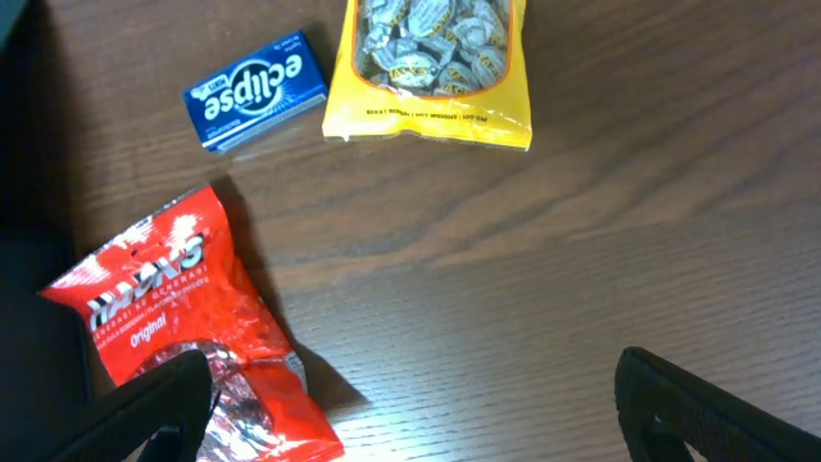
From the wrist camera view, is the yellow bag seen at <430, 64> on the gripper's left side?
No
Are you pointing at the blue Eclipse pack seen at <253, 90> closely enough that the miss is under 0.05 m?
No
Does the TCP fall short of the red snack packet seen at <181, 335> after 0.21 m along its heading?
No
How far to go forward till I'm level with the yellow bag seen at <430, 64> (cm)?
15.7 cm
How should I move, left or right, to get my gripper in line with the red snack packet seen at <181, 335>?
Left
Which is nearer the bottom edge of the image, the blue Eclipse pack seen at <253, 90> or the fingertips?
The fingertips
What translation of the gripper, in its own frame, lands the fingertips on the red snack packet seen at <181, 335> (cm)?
Left by 11.9 cm, down by 7.0 cm, forward by 10.2 cm
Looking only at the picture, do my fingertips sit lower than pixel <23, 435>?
No
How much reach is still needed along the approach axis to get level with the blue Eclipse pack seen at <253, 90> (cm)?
16.4 cm
